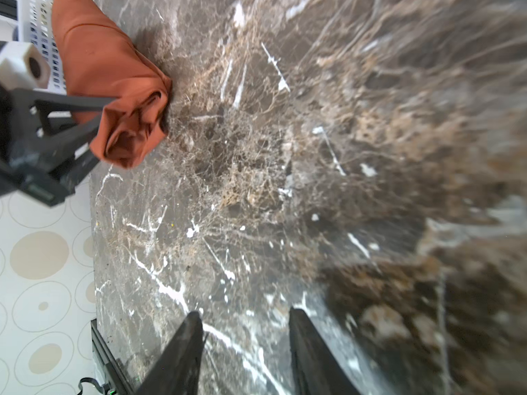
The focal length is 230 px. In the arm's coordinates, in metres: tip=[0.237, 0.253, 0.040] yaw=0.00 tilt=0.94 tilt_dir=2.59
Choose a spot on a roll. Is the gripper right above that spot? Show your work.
Roll: pixel (118, 84)
Going straight down, the gripper lands at: (292, 299)
Offset right in the image ≈ -0.165 m
Offset up in the image ≈ 0.137 m
Image right, in the arm's axes = (cos(yaw), sin(yaw)) = (cos(0.00), sin(0.00)) = (1.000, 0.000)
Image up, in the arm's axes = (-sin(yaw), cos(yaw)) = (0.000, 1.000)
Move = offset right × image right + offset up × image up = -0.165 × (1.000, 0.000) + 0.137 × (0.000, 1.000) = (-0.165, 0.137) m
Target = tip + move = (0.237, 0.253) + (-0.165, 0.137) = (0.072, 0.390) m
Length of the move = √((-0.165)² + 0.137²) = 0.214 m
Lined up (within 0.02 m)? 0.214 ≥ 0.02, so no
